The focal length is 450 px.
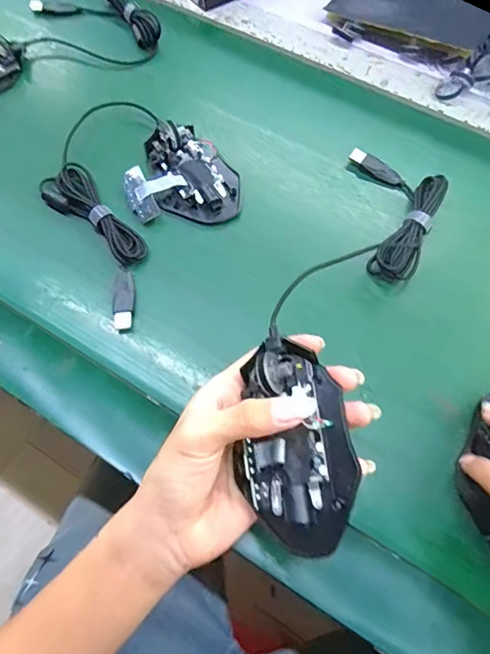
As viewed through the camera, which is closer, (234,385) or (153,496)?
(153,496)

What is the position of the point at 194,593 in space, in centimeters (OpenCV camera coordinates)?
(-5.2, 27.2, 48.2)

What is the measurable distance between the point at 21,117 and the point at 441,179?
417 millimetres

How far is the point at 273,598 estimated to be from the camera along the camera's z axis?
0.913m

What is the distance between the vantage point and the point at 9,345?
0.342m

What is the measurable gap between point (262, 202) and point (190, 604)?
39.7 centimetres

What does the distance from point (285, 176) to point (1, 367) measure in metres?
0.290

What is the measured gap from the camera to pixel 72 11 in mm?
506

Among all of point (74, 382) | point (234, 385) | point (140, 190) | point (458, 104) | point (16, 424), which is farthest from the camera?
point (16, 424)

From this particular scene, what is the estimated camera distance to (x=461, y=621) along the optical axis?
286 millimetres

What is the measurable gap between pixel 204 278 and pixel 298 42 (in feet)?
1.060

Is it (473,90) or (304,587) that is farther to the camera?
(473,90)

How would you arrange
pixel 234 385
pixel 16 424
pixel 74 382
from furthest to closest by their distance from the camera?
pixel 16 424 > pixel 74 382 > pixel 234 385

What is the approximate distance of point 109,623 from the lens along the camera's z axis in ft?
0.903

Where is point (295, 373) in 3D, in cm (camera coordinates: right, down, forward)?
(3.0, 2.7, 27.2)

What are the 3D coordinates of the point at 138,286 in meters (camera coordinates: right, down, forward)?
(-0.087, -0.033, 0.368)

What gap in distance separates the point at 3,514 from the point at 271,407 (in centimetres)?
100.2

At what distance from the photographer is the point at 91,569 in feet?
0.892

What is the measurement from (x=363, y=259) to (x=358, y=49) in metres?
0.286

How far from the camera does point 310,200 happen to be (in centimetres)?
40.9

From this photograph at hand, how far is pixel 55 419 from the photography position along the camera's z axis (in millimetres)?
322

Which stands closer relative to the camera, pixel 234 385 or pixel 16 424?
pixel 234 385

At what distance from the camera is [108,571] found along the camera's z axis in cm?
27.0
